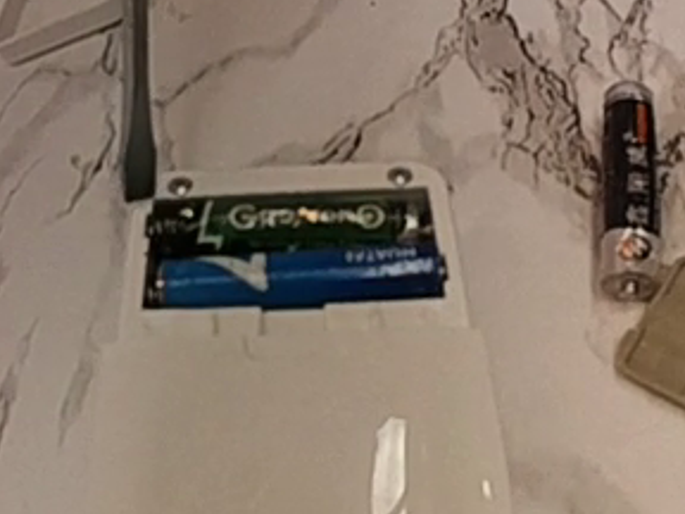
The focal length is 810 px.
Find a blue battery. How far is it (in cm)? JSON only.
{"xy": [315, 277], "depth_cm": 11.9}
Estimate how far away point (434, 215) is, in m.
0.12
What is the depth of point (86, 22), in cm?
23.8
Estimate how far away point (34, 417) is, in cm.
17.0
